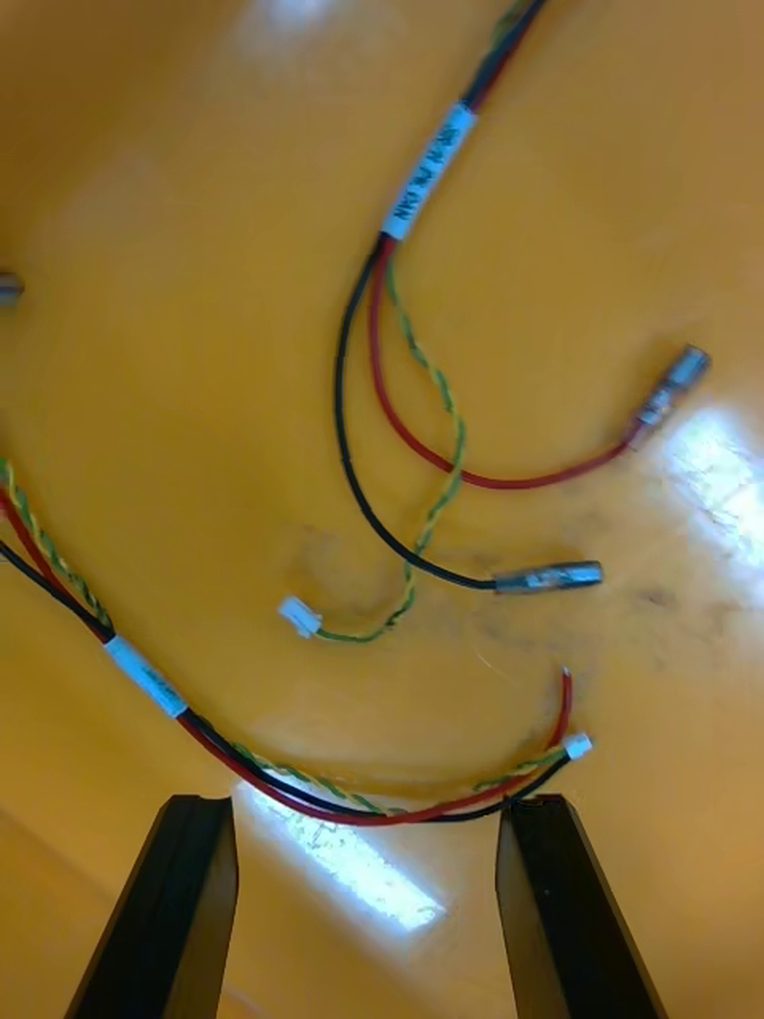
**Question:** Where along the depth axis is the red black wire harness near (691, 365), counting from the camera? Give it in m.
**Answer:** 0.116 m

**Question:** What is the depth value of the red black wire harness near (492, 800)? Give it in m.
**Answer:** 0.150 m

